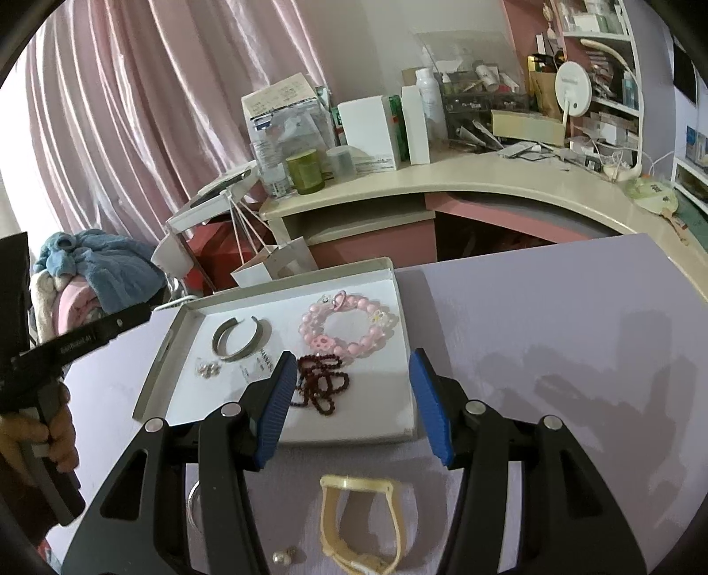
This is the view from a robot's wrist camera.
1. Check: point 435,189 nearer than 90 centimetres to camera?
yes
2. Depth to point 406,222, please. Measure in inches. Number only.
24.6
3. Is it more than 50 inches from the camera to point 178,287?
no
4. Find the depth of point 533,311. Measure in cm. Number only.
22.1
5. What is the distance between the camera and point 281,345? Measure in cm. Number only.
27.2
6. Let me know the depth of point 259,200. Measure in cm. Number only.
68.4
